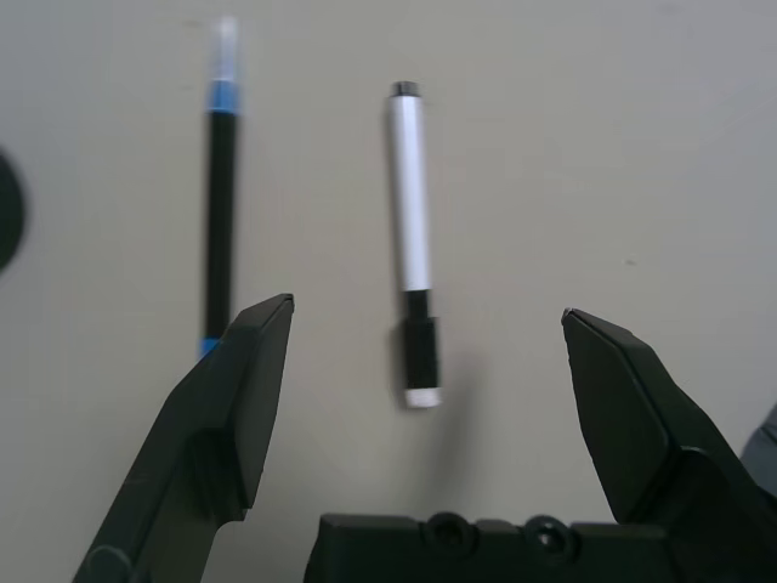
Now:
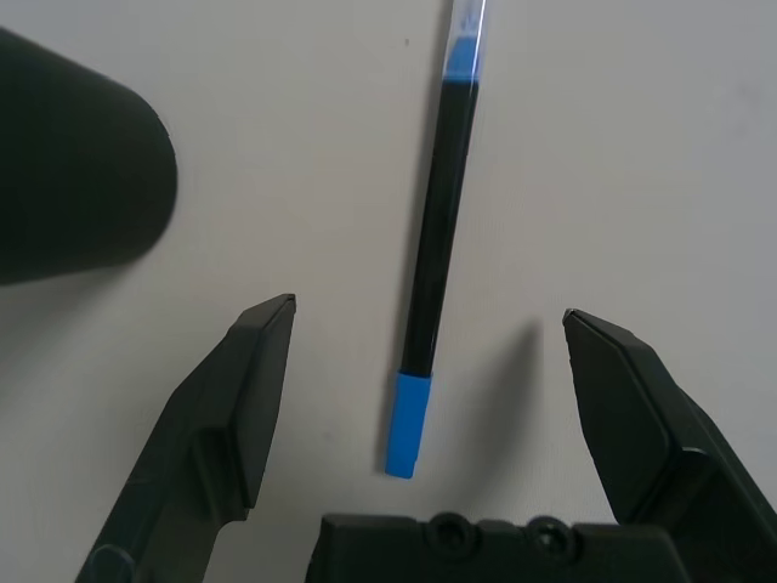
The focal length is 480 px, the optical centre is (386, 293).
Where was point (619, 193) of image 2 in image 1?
[347, 221]
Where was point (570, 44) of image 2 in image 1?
[303, 126]
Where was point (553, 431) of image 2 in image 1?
[329, 395]
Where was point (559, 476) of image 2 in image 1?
[338, 428]
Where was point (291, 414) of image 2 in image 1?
[150, 406]
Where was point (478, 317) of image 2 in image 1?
hidden
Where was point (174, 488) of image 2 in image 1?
on the gripper
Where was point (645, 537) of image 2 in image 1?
on the gripper
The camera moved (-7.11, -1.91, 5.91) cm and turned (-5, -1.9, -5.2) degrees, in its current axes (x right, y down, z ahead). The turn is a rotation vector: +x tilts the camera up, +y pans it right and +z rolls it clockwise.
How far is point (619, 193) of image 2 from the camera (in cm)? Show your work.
Match in image 1: (347, 221)
Lens distortion: small
Without the rotation = (347, 221) rotated by (5, 1.9, 5.2) degrees = (371, 175)
Parallax in x = 371 - 619 = -248 px
Pixels from centre = 371 - 386 = -15 px
Depth = (focal length * move right - pixels from centre * move ahead) / parallax = (480 * (-7.11) - (-15) * 5.91) / (-248) = (-3412.8 - (-88.65)) / (-248) = -3324.15 / (-248) = 13.4 cm
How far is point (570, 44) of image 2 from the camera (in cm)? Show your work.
Match in image 1: (303, 126)
Lens distortion: small
Without the rotation = (303, 126) rotated by (5, 1.9, 5.2) degrees = (334, 72)
Parallax in x = 334 - 570 = -236 px
Pixels from centre = 334 - 386 = -52 px
Depth = (focal length * move right - pixels from centre * move ahead) / parallax = (480 * (-7.11) - (-52) * 5.91) / (-236) = (-3412.8 - (-307.32)) / (-236) = -3105.48 / (-236) = 13.2 cm
